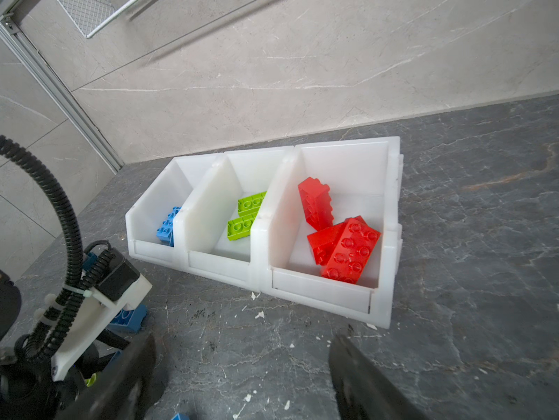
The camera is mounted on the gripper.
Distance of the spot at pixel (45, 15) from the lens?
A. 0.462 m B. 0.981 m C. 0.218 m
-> A
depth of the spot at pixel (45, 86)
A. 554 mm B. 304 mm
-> A
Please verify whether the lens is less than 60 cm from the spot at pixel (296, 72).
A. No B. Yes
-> B
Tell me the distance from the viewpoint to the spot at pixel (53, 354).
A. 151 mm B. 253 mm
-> A
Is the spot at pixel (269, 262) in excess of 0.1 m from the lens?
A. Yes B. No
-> A
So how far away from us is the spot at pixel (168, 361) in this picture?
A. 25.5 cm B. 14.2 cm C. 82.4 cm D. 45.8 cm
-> A
